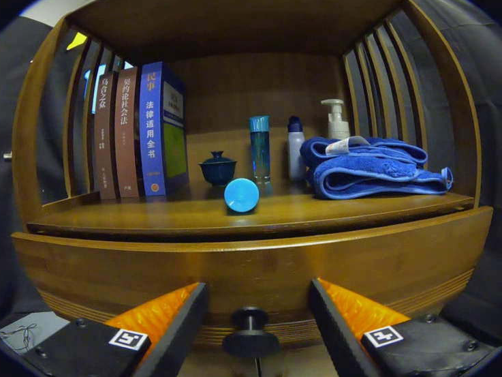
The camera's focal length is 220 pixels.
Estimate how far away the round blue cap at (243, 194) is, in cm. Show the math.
True size ≈ 3.1 cm
Endpoints: (224, 194), (259, 194)
Size in pixels = 259 − 224 = 35 px
Depth = focal length × true size ÷ size in pixels = 220 × 3.1 ÷ 35 = 19.5 cm
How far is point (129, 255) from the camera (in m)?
0.13
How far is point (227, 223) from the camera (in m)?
0.17
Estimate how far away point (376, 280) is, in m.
0.14
